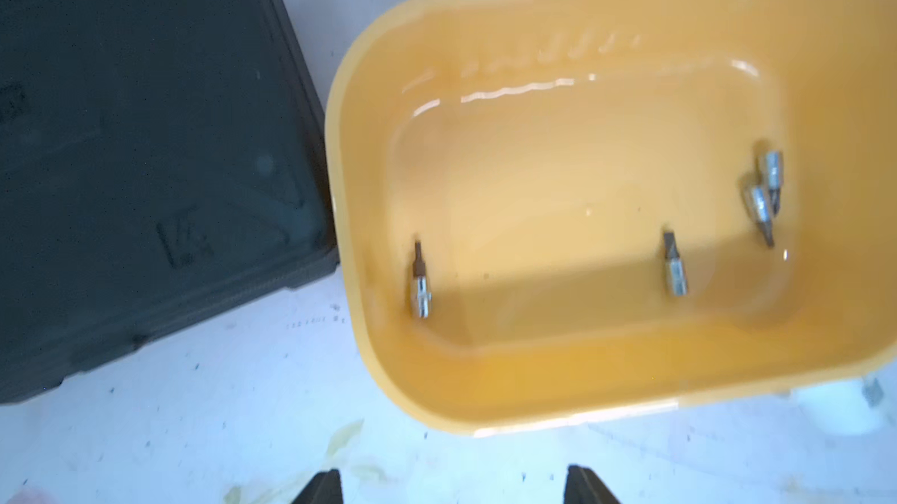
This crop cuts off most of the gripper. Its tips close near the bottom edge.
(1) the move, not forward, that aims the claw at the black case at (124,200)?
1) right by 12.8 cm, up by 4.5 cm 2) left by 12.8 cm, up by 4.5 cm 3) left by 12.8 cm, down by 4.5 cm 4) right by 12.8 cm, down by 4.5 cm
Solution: 2) left by 12.8 cm, up by 4.5 cm
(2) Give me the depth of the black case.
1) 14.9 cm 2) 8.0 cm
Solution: 1) 14.9 cm
